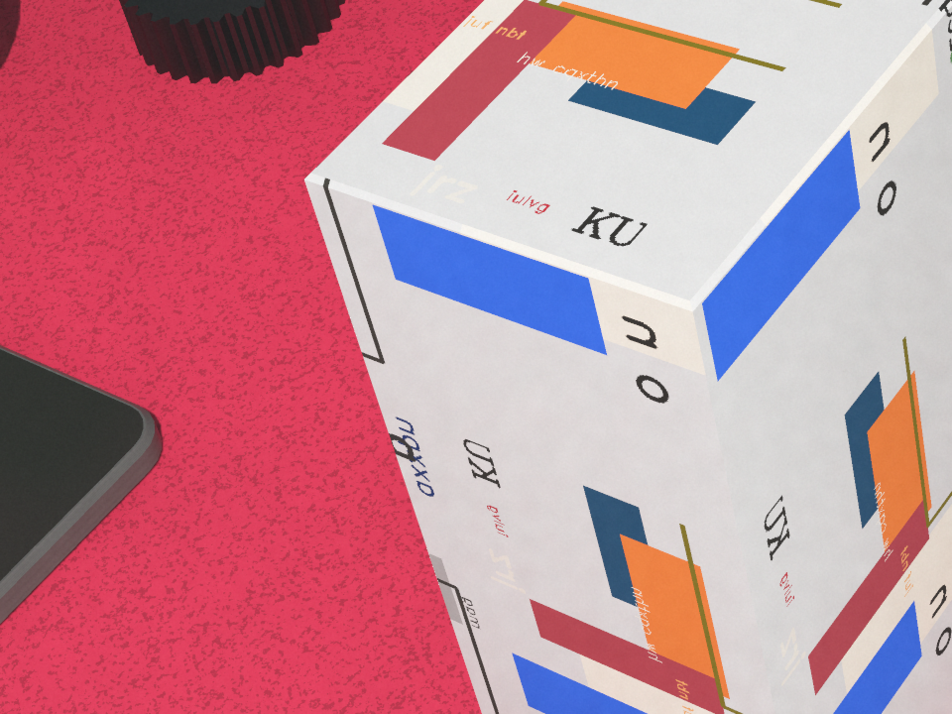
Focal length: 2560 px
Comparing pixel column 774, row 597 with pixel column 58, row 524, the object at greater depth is pixel column 58, row 524.
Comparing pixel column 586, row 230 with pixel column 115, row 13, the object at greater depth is pixel column 115, row 13.
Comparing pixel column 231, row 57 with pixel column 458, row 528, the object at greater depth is pixel column 231, row 57.
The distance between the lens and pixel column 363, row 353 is 36.1 cm.
